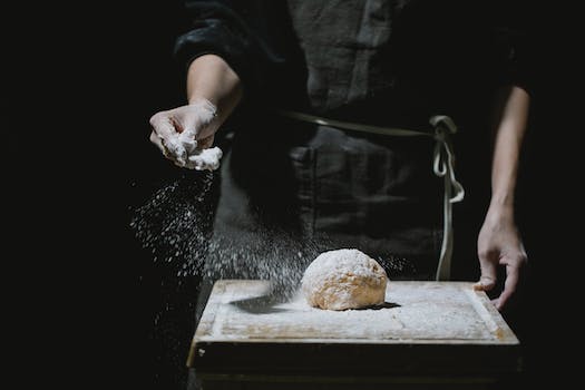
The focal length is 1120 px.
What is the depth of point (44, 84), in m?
2.31
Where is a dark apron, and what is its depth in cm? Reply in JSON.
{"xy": [327, 200], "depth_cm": 202.6}
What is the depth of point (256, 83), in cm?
203.5
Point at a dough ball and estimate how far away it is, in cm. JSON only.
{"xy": [343, 281], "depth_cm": 174.2}
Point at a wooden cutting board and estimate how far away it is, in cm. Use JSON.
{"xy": [354, 333], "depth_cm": 160.1}
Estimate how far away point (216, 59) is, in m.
2.01
